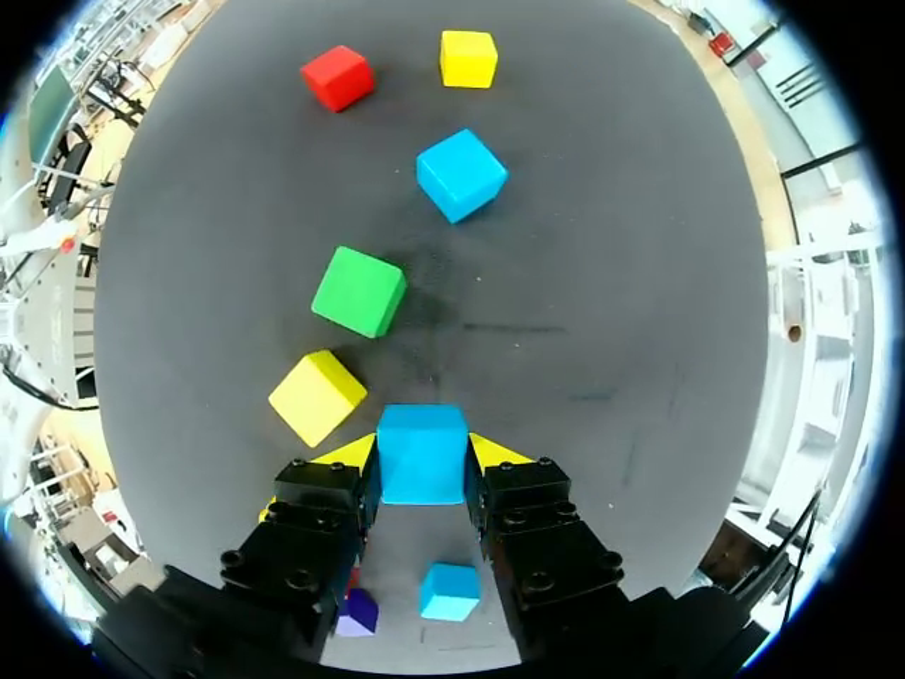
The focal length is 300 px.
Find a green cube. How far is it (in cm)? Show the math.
Location: (362, 289)
Edges: (345, 325), (375, 258)
Apparent size = √((375 - 345)² + (325 - 258)²) = 73 px
Physical size ≈ 3.0 cm
Depth = focal length × physical size / apparent size = 300 × 3.0 / 73 = 12.3 cm
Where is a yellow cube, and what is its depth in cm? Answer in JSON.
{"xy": [316, 396], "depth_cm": 11.7}
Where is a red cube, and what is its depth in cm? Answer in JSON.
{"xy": [341, 88], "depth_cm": 12.5}
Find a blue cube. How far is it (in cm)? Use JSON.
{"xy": [422, 439], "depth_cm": 8.9}
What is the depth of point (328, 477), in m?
0.069
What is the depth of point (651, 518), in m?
0.153
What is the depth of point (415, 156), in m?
0.145
